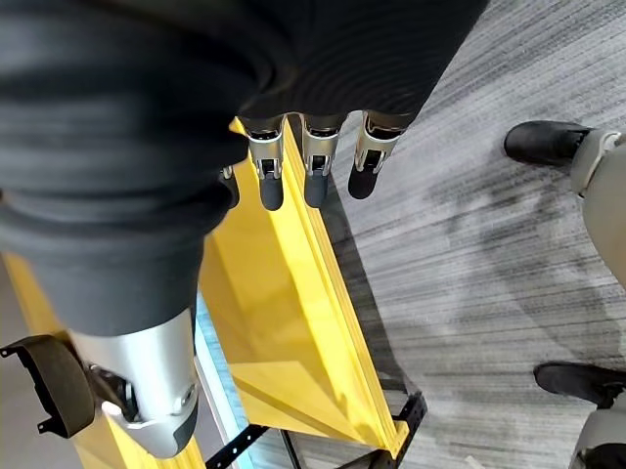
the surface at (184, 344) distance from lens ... 0.076 m
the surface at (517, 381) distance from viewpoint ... 0.590 m
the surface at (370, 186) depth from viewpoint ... 0.166 m
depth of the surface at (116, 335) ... 0.066 m
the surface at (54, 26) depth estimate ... 0.037 m
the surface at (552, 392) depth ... 0.548 m
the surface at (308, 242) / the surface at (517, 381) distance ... 0.483 m
